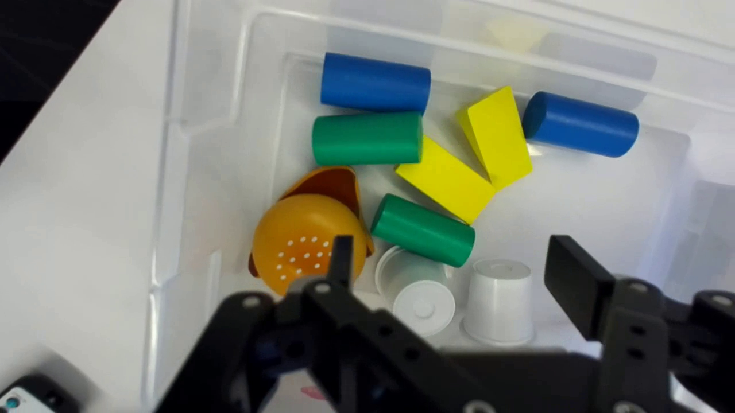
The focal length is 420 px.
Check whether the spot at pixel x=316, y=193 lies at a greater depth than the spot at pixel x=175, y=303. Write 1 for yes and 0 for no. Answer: 1
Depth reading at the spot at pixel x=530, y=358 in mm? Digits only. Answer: 94
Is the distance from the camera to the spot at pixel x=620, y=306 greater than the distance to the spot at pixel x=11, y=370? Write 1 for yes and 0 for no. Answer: 0
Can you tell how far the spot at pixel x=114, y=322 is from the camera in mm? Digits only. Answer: 285
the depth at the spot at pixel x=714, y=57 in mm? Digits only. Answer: 278
